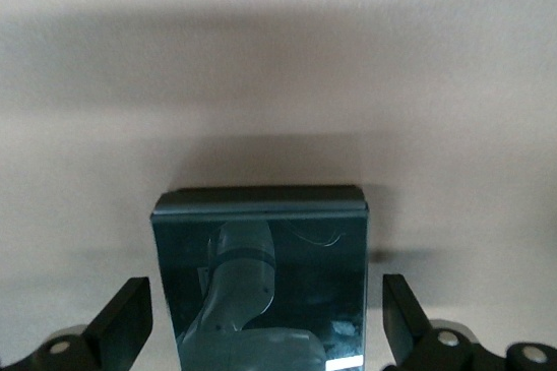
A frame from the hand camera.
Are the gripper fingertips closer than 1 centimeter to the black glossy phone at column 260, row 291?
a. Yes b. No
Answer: b.
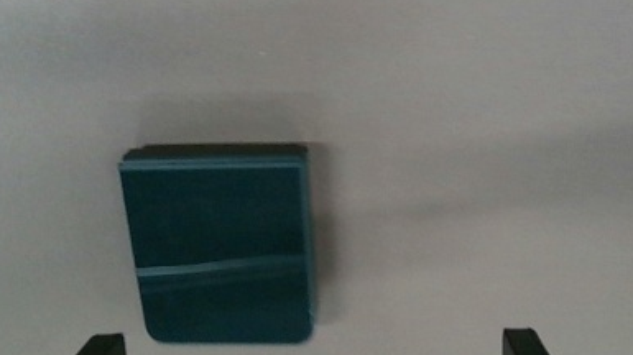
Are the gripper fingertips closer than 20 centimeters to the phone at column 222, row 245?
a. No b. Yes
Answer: b.
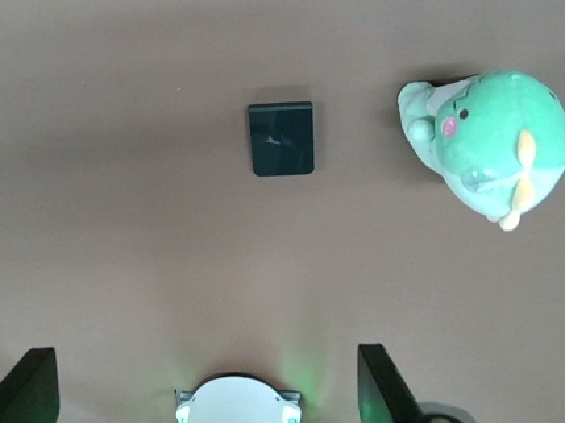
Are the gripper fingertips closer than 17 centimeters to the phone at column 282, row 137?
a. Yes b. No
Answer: b.
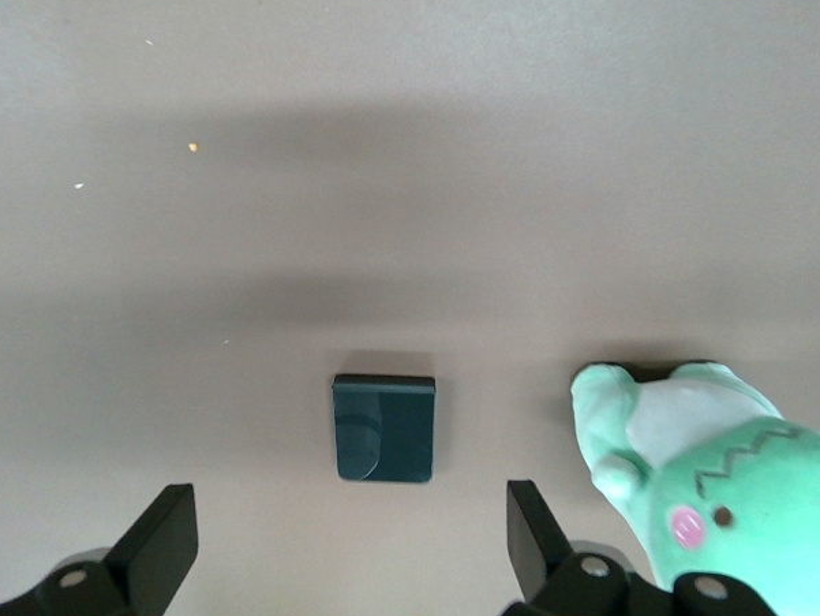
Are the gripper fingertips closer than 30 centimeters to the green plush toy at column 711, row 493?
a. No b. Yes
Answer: b.
